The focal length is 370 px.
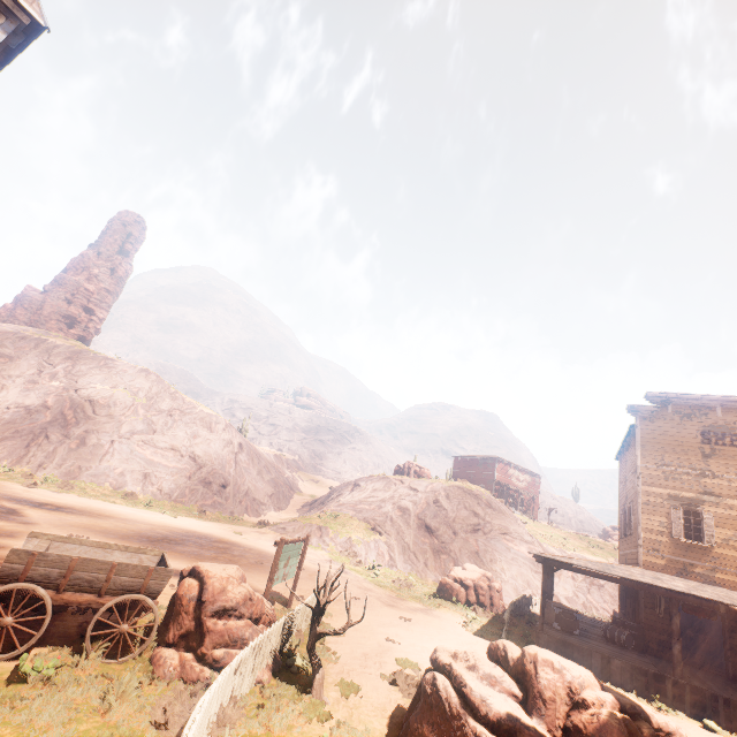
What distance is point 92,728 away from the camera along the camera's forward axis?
5164 mm

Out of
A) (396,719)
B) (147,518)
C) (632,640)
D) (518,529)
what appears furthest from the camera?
(518,529)

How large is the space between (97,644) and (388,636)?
347 inches

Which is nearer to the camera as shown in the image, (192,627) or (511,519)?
(192,627)

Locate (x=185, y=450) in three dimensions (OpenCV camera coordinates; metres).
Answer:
(-17.78, 8.02, 35.91)

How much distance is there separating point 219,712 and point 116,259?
245ft

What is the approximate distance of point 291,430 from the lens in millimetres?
71500

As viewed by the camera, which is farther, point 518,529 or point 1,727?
point 518,529

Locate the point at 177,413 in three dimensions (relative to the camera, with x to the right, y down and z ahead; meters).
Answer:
(-20.33, 4.85, 39.31)

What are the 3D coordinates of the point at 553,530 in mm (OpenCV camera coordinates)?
(20783, 18194, 41438)

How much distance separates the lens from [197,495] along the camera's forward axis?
3319 cm

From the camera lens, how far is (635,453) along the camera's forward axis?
19359 mm

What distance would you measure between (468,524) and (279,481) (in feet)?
78.4

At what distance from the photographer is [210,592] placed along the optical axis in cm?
743

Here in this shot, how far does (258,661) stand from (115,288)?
7292 centimetres

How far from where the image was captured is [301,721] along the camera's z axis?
6434mm

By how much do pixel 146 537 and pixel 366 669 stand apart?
13.6 m

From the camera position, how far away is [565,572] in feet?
101

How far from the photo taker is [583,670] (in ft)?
21.9

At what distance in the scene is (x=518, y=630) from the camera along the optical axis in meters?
18.0

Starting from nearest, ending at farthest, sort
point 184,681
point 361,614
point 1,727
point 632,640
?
point 1,727 → point 184,681 → point 361,614 → point 632,640

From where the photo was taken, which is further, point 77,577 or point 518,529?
point 518,529

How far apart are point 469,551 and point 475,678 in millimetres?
25855
